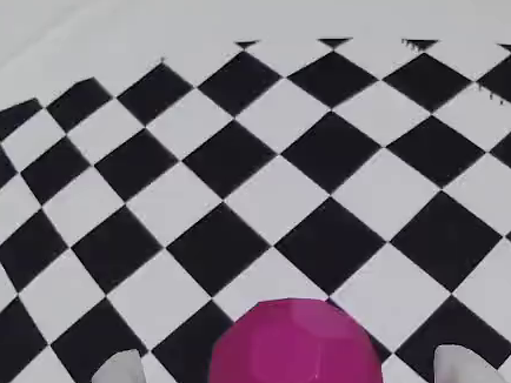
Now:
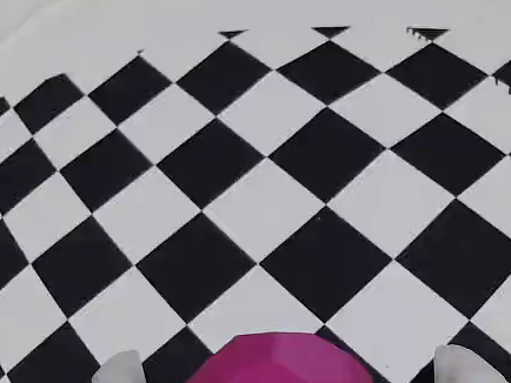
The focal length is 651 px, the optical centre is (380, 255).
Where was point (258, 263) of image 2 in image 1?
[272, 246]
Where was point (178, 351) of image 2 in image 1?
[204, 320]
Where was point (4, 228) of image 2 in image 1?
[43, 216]
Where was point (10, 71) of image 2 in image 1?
[39, 73]
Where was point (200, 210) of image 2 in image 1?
[222, 200]
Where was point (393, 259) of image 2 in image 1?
[388, 241]
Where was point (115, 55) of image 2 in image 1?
[140, 61]
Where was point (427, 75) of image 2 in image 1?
[419, 82]
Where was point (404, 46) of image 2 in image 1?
[399, 56]
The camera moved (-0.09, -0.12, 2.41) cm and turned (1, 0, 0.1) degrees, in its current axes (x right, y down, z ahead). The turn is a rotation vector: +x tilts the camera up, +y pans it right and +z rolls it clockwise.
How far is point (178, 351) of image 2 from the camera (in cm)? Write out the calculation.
Same point in image 1: (204, 320)
Lens distortion: too large to triangulate
Depth ≈ 12.3 cm
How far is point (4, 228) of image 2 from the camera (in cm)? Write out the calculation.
Same point in image 1: (43, 216)
Lens distortion: too large to triangulate
Depth ≈ 13.8 cm
